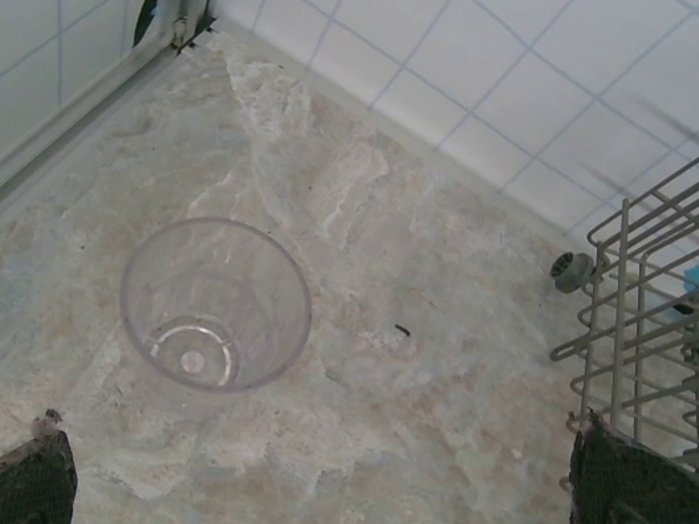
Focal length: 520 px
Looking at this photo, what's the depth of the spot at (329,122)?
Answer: 44.2 centimetres
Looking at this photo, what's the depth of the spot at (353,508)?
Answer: 29.1 centimetres
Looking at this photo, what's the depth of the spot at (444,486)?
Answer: 32.2 centimetres
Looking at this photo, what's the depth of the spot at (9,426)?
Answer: 24.1 centimetres
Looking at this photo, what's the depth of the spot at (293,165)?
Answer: 40.2 centimetres
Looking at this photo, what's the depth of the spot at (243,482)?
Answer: 27.4 centimetres
